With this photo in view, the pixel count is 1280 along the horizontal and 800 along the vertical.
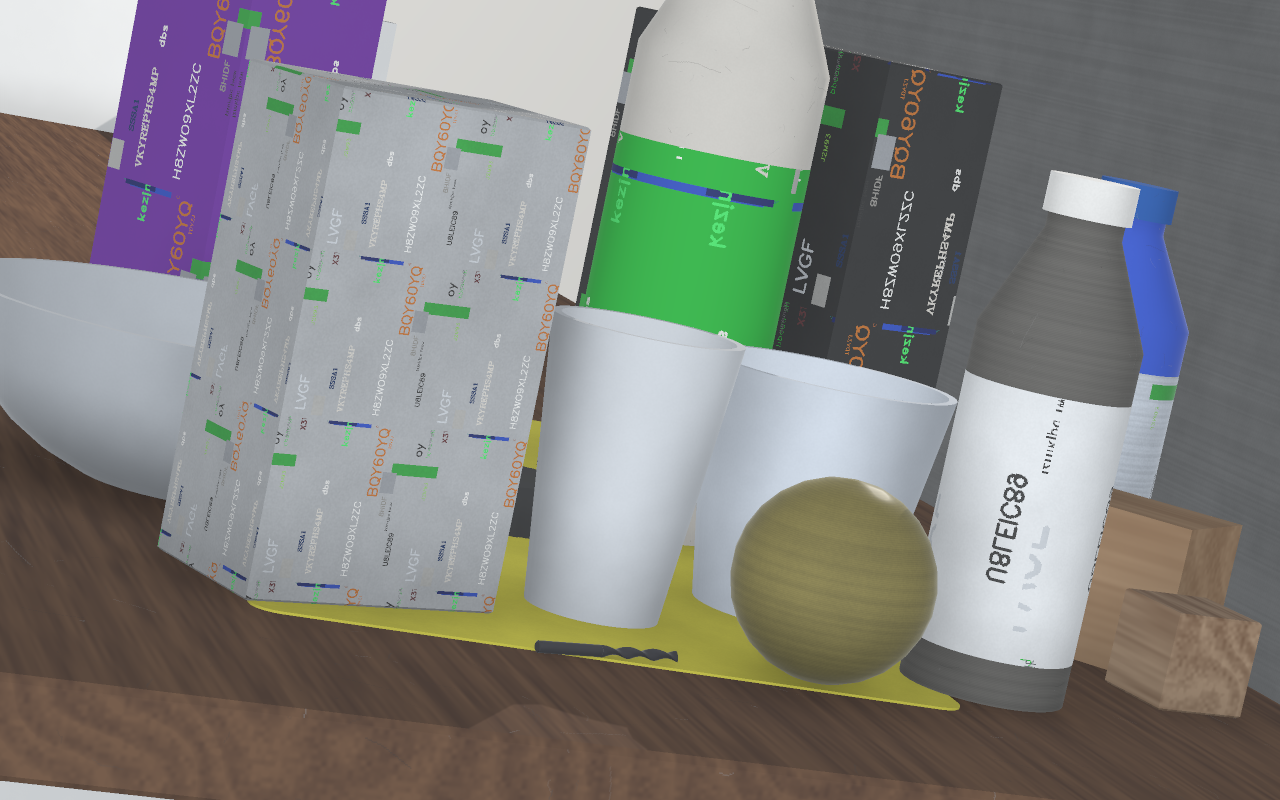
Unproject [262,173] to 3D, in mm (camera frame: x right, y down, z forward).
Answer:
(-117, -70, 963)

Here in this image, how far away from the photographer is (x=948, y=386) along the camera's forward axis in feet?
7.126

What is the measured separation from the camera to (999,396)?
3.329ft

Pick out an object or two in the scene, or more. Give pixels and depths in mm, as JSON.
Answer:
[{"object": "box", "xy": [370, 342], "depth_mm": 953}, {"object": "ball", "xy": [833, 580], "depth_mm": 967}]

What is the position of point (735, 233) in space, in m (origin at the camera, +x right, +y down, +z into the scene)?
(0.036, -0.063, 1.180)

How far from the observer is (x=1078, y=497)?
101.6 centimetres

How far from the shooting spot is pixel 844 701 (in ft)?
3.239

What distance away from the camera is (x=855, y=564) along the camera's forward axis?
3.174 ft

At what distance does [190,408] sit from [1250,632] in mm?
378

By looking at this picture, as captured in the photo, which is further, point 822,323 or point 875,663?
point 822,323

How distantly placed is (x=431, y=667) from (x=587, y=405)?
12.8cm

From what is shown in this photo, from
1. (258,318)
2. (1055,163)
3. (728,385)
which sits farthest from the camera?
(1055,163)

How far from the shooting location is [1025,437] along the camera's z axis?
101.1 cm

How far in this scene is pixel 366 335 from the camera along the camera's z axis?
95.2 cm

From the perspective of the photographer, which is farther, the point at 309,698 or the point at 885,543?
the point at 885,543

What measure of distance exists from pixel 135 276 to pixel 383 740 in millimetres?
387

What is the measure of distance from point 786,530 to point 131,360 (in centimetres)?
22.5

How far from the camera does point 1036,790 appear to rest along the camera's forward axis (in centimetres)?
92.1
